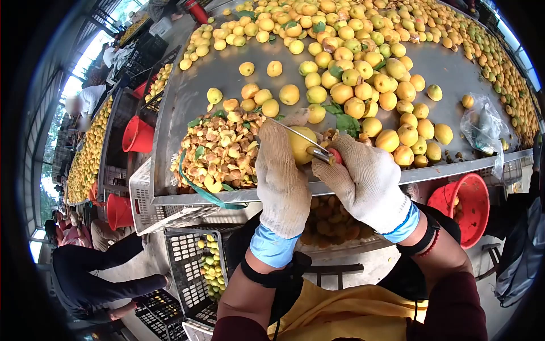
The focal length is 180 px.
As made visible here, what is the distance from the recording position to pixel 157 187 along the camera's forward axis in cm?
46.3

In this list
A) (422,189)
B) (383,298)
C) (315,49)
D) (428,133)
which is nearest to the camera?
(383,298)

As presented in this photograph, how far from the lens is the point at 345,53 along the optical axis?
0.35 m

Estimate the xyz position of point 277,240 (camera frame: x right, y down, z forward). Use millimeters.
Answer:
(-13, 79, 199)

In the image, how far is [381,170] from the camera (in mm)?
166

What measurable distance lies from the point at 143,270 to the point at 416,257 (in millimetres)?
2011

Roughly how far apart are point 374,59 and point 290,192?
401 millimetres

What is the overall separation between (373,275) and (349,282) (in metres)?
0.12

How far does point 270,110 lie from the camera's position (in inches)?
16.04

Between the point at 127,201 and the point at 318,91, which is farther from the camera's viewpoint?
the point at 127,201

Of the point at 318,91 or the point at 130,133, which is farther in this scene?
the point at 130,133

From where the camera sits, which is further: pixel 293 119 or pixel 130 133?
pixel 130 133

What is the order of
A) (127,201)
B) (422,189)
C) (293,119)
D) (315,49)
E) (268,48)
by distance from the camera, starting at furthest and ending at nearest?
1. (127,201)
2. (422,189)
3. (268,48)
4. (315,49)
5. (293,119)

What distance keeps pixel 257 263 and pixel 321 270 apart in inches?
24.03

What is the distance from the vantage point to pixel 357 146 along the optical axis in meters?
0.17

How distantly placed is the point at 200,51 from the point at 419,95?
830mm

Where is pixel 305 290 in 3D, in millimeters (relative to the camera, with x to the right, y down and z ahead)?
(40, 275, 347)

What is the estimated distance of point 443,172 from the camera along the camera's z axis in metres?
0.27

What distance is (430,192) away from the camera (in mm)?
656

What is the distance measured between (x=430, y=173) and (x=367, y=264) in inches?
23.60

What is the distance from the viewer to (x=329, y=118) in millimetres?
395

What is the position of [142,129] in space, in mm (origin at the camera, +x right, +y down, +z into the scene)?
(-1224, -371, 1048)

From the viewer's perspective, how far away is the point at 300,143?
0.611 ft
